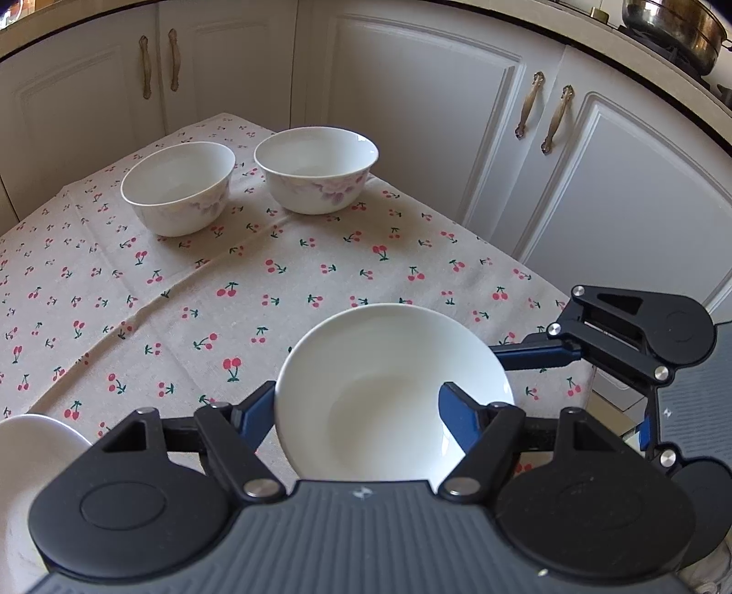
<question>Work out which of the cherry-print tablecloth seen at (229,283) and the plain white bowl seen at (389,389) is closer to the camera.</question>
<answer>plain white bowl</answer>
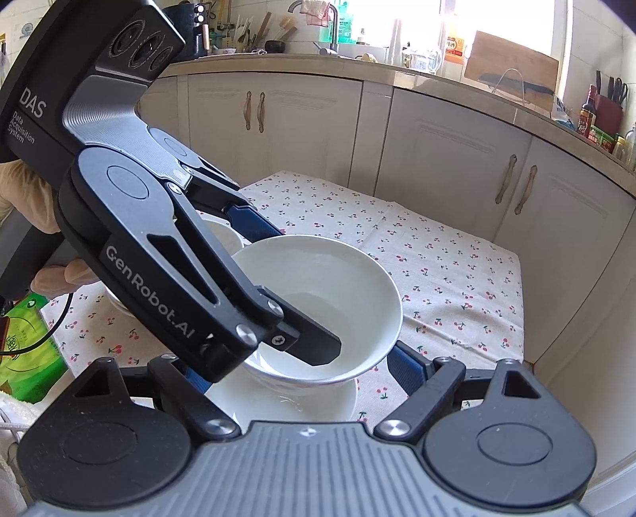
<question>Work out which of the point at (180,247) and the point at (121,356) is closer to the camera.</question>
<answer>point at (180,247)</answer>
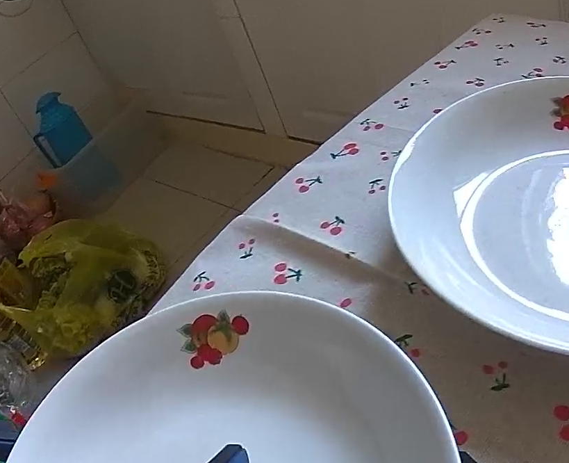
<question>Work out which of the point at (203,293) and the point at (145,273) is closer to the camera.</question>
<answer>point at (203,293)</answer>
